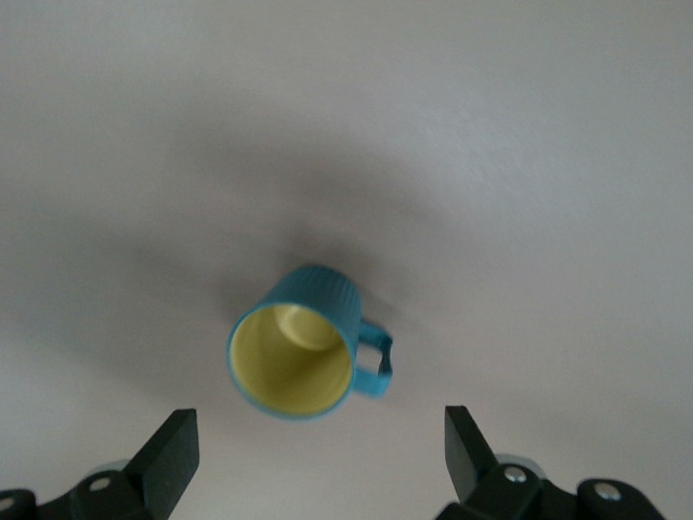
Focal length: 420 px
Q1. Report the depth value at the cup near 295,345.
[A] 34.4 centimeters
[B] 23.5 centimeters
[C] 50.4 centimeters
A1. A

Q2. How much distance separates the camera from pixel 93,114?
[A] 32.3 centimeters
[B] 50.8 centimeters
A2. A

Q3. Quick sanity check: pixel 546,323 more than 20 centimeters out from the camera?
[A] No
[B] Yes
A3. B

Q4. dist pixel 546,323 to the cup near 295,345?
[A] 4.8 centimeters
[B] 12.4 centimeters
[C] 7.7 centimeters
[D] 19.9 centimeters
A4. D

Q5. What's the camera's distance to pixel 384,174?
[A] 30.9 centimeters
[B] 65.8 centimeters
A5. A

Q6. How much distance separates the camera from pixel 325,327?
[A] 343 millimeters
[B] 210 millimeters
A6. A

